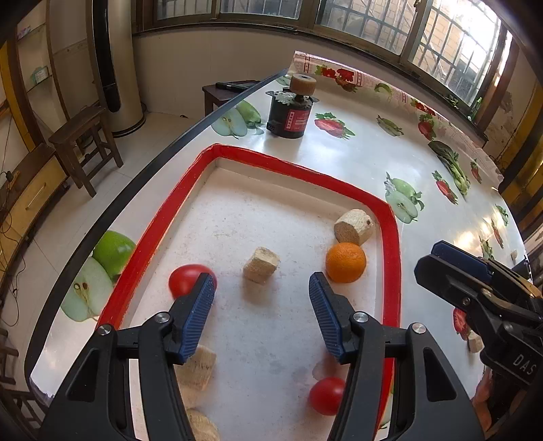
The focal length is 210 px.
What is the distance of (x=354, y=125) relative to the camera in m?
0.344

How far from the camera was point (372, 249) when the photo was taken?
0.192 meters

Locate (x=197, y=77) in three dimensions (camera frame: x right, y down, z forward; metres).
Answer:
(-0.481, -1.095, 1.247)

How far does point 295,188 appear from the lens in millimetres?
213

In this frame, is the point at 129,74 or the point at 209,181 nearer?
the point at 209,181

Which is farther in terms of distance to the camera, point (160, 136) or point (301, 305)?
point (160, 136)

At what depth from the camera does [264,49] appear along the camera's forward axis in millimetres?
967

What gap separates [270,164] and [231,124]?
0.103 m

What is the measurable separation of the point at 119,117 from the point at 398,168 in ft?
6.172

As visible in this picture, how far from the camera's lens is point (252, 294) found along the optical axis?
15.2cm

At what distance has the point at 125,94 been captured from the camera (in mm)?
1161

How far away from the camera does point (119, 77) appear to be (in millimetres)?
1012

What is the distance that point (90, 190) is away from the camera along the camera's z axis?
3.268 ft

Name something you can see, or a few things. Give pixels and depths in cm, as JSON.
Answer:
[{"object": "larger round chunk", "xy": [354, 226], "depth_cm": 16.1}, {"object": "small cube-like chunk", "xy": [261, 265], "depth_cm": 14.3}, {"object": "red tomato-like fruit", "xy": [186, 279], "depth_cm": 12.4}, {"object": "red-rimmed tray", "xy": [190, 190], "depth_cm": 18.1}, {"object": "orange", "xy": [345, 262], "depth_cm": 14.9}, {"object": "small black motor", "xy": [289, 114], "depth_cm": 24.8}]

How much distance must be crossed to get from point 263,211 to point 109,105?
180.9cm

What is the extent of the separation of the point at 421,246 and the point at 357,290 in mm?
127

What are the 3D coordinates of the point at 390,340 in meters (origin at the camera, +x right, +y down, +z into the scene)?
(0.053, 0.048, 0.063)

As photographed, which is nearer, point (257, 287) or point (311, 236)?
point (257, 287)
